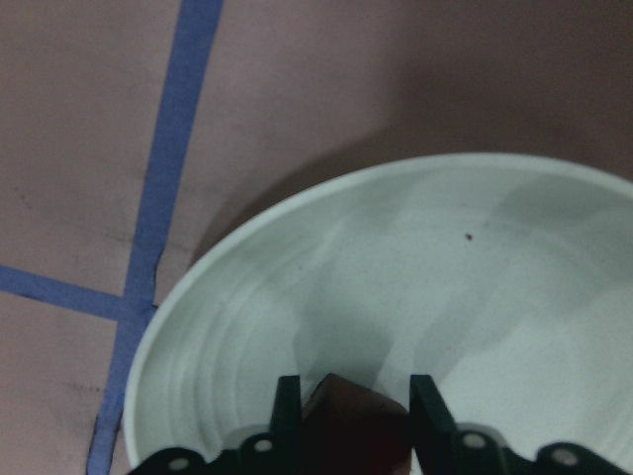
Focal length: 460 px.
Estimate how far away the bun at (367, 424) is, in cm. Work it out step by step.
True size ≈ 3.2 cm
Edges: (306, 424), (405, 424)
Size in the image = 405 - 306 = 99 px
Depth = focal length · true size / size in the image = 460 · 3.2 / 99 = 14.9 cm
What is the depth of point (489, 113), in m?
0.131
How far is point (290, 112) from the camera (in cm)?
13.1
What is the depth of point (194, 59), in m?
0.125
